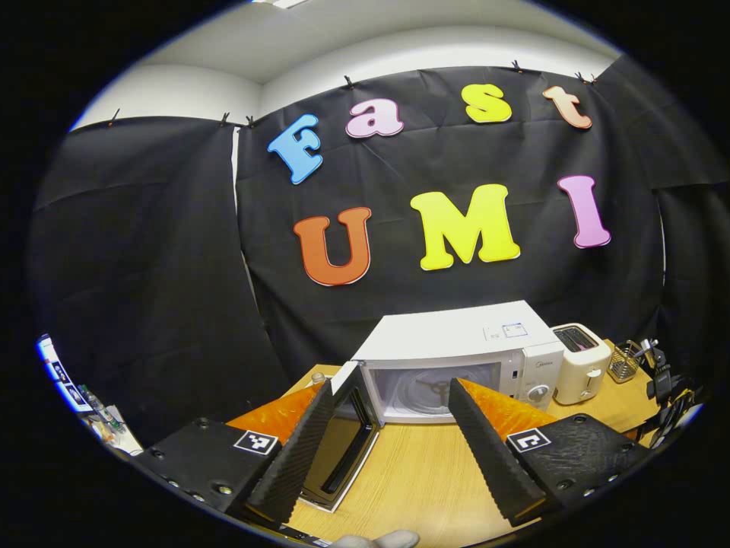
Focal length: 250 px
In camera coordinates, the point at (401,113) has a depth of 72.0 centimeters.
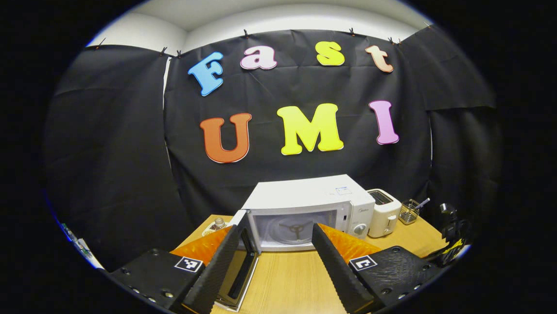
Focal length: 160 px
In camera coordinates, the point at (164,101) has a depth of 78.1 centimeters.
